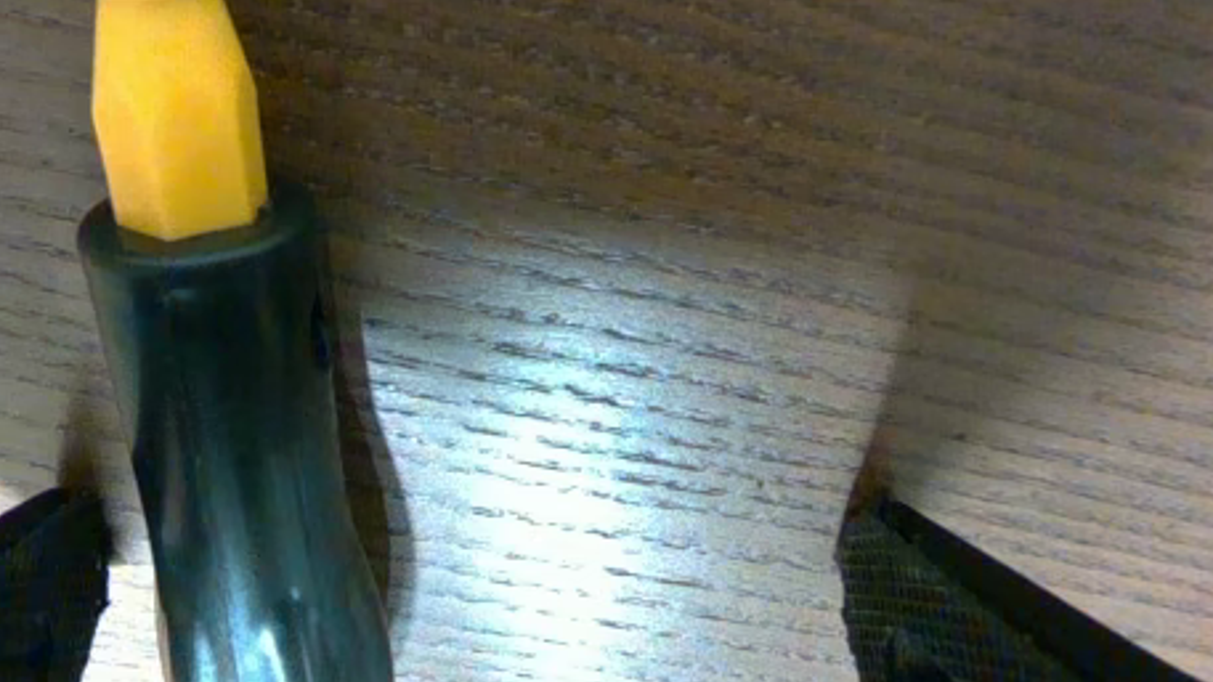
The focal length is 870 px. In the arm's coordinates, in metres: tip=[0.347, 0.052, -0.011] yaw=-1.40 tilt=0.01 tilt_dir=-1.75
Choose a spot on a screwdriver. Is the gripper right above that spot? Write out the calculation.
Screwdriver: pixel (197, 240)
Where the gripper would land: (470, 527)
Error right in the picture ≈ -0.021 m
Error up in the picture ≈ 0.043 m
Picture right, in the arm's axes = (cos(yaw), sin(yaw)) = (cos(-1.40), sin(-1.40)) = (0.170, -0.985)
Picture up, in the arm's axes = (-sin(yaw), cos(yaw)) = (0.985, 0.170)
Move = error right × picture right + error up × picture up = -0.021 × (0.170, -0.985) + 0.043 × (0.985, 0.170) = (0.039, 0.028) m
Target = tip + move = (0.347, 0.052) + (0.039, 0.028) = (0.386, 0.080) m
Length of the move = √(0.039² + 0.028²) = 0.048 m
Lined up (within 0.02 m)? 0.048 ≥ 0.02, so no
